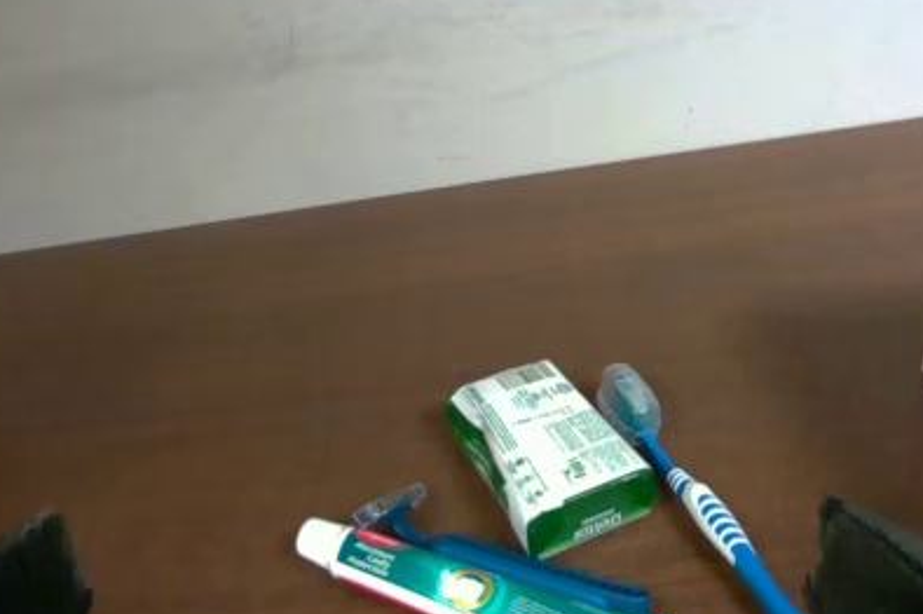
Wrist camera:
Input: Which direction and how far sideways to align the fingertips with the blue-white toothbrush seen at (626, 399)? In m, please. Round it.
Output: 0.08 metres right
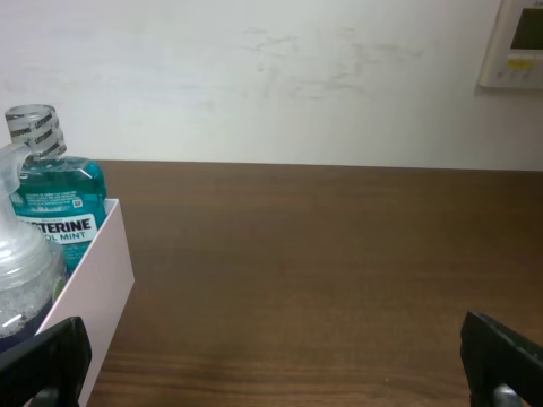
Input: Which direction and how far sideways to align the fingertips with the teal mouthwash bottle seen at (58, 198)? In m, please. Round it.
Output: 0.16 metres left
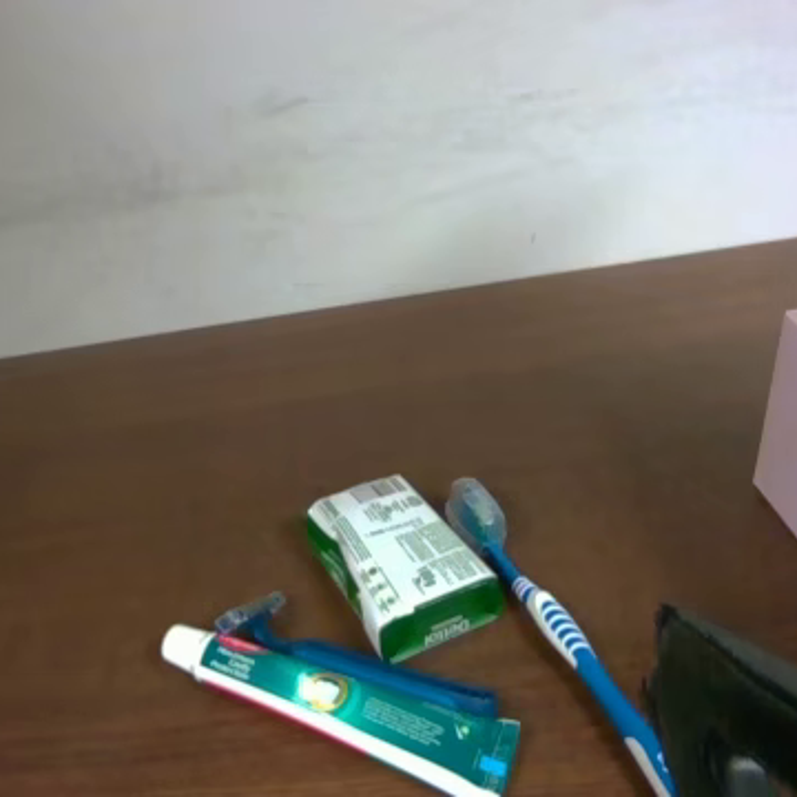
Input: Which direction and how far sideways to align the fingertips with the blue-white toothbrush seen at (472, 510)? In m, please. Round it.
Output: 0.08 metres right
